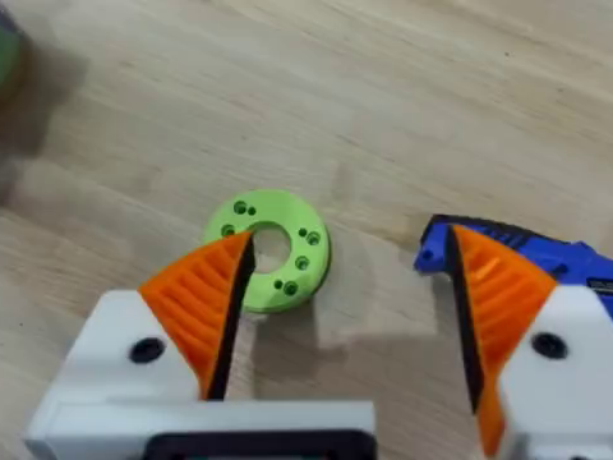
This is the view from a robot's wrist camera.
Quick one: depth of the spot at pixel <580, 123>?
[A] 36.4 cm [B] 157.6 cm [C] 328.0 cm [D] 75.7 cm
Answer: A
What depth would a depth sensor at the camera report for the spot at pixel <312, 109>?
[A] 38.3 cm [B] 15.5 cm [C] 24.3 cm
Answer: A
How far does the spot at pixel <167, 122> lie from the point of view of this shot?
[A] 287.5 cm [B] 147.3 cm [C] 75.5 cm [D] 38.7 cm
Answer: D
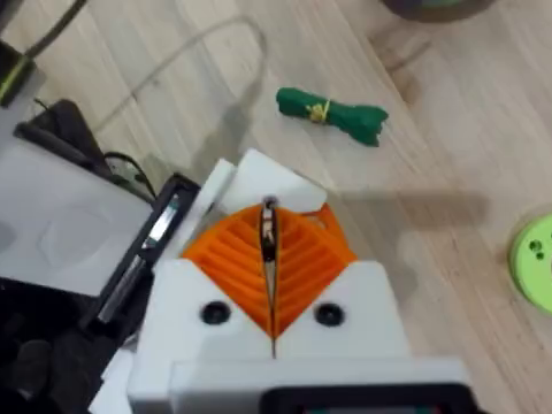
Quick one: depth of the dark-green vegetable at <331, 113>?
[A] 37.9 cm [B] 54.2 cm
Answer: A
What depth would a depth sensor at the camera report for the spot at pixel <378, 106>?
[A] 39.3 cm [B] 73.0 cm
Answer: A
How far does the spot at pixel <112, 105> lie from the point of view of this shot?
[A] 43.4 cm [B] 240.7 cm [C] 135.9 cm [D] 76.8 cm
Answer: A
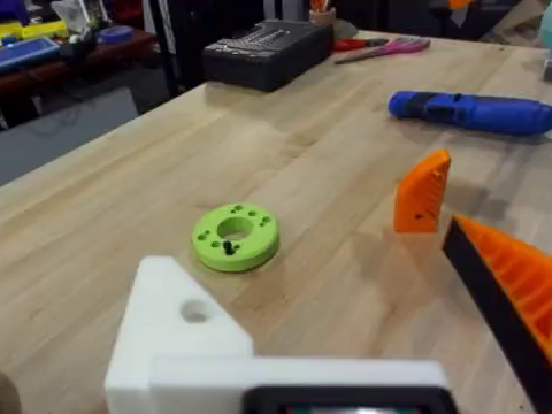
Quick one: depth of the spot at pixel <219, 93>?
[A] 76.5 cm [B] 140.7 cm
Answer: A
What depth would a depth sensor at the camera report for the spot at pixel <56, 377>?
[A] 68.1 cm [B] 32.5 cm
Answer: B
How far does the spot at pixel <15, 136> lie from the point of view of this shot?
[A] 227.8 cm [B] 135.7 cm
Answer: B
